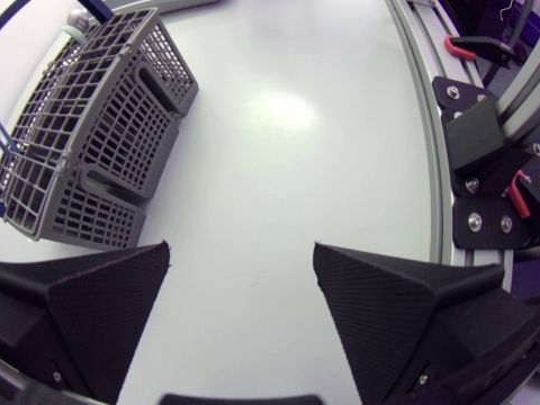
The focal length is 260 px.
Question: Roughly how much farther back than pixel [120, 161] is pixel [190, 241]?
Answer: 1.4 in

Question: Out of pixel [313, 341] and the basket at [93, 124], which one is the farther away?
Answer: pixel [313, 341]

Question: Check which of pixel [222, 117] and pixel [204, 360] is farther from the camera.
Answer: pixel [222, 117]

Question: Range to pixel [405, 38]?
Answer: 9.6 in

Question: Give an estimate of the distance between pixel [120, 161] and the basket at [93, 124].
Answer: 1.9 in

